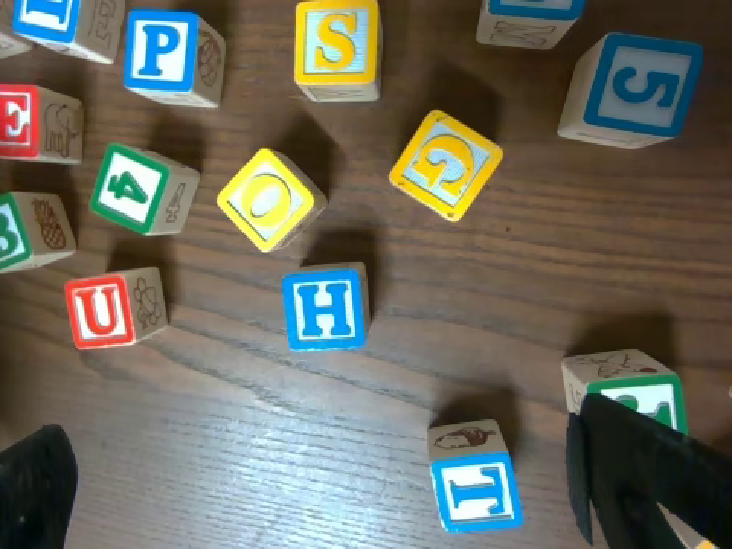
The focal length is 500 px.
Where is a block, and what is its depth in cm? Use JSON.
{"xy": [636, 73], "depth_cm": 16.0}
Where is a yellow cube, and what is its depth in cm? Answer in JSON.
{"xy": [450, 159], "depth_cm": 17.5}
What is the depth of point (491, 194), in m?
0.20
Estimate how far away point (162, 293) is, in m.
0.23
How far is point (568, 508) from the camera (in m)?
0.21
